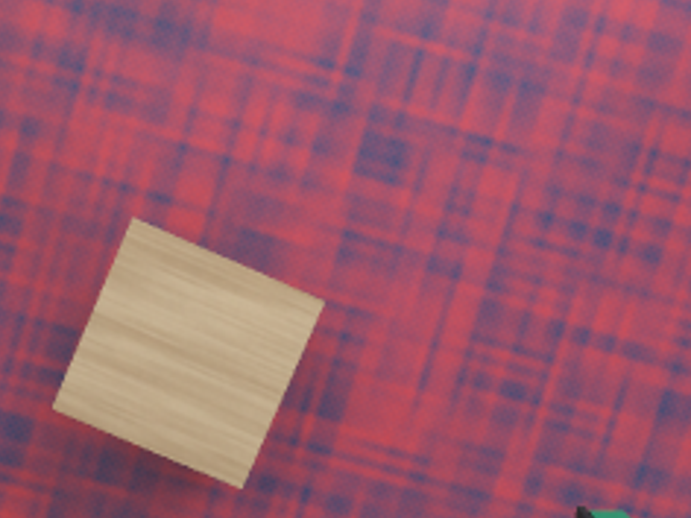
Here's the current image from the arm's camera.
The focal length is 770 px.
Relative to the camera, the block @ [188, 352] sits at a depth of 17.5 cm.
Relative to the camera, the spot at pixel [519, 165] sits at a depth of 23.8 cm.
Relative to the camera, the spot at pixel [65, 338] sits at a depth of 21.7 cm.
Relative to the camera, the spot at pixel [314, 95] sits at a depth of 22.9 cm.
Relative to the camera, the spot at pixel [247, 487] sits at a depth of 22.6 cm.
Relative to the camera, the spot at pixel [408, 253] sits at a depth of 23.3 cm.
